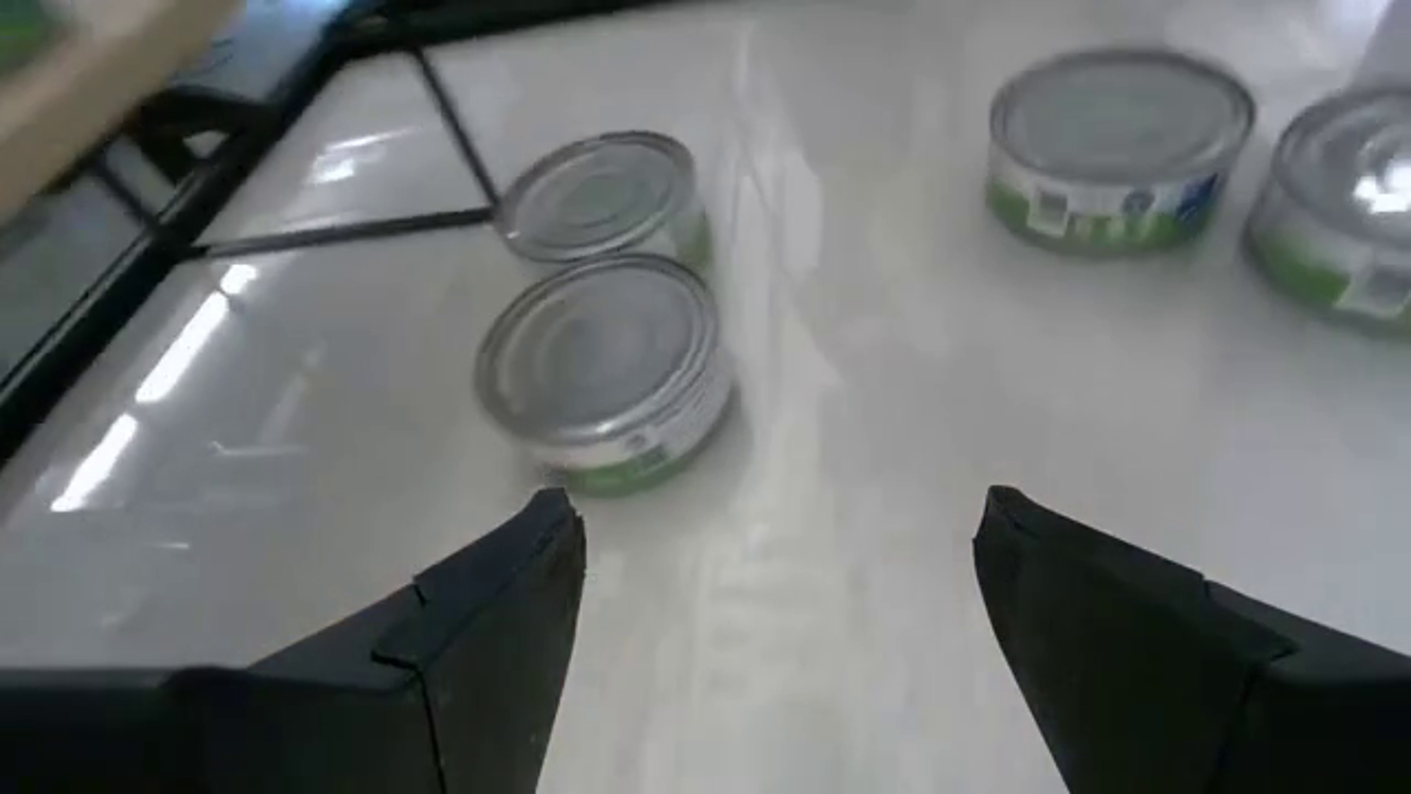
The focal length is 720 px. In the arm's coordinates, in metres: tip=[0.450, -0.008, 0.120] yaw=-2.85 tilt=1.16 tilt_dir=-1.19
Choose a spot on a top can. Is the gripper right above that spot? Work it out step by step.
Top can: at (1114, 117)
Going straight down, the gripper lands at: (837, 763)
Error right in the image ≈ 0.131 m
Error up in the image ≈ 0.192 m
Image right, in the arm's axes = (cos(yaw), sin(yaw)) = (cos(-2.85), sin(-2.85)) = (-0.958, -0.287)
Image up, in the arm's axes = (-sin(yaw), cos(yaw)) = (0.287, -0.958)
Move = error right * image right + error up * image up = 0.131 * (-0.958, -0.287) + 0.192 * (0.287, -0.958) = (-0.070, -0.222) m
Target = tip + move = (0.450, -0.008) + (-0.070, -0.222) = (0.380, -0.230) m
Length of the move = sqrt((-0.070)^2 + (-0.222)^2) = 0.233 m
Lined up (within 0.02 m)? 0.233 >= 0.02, so no
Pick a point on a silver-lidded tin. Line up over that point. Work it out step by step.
Silver-lidded tin: at (605, 199)
Going straight down, the gripper lands at: (837, 763)
Error right in the image ≈ -0.064 m
Error up in the image ≈ 0.205 m
Image right, in the arm's axes = (cos(yaw), sin(yaw)) = (cos(-2.85), sin(-2.85)) = (-0.958, -0.287)
Image up, in the arm's axes = (-sin(yaw), cos(yaw)) = (0.287, -0.958)
Move = error right * image right + error up * image up = -0.064 * (-0.958, -0.287) + 0.205 * (0.287, -0.958) = (0.120, -0.178) m
Target = tip + move = (0.450, -0.008) + (0.120, -0.178) = (0.570, -0.186) m
Length of the move = sqrt(0.120^2 + (-0.178)^2) = 0.215 m
Lined up before the move (within 0.02 m)? 0.215 >= 0.02, so no
